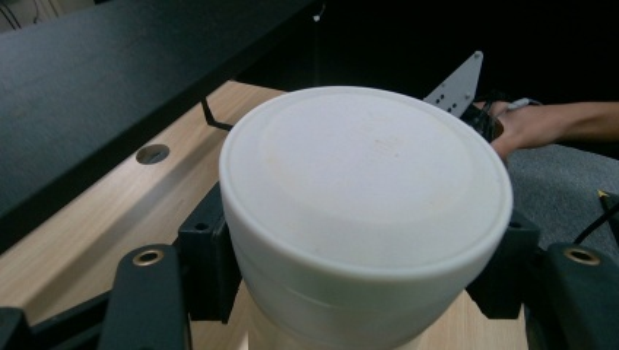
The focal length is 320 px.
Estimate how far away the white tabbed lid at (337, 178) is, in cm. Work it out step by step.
Physical span ≈ 6.2 cm
Edge pixels: (221, 172), (510, 188)
Apparent span = √((510 − 221)² + (188 − 172)²) = 289 px
Distance = focal length × physical span / apparent span = 320 × 6.2 / 289 = 6.9 cm
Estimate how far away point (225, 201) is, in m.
0.064
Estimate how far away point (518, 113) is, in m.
0.397
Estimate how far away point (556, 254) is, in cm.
6.7
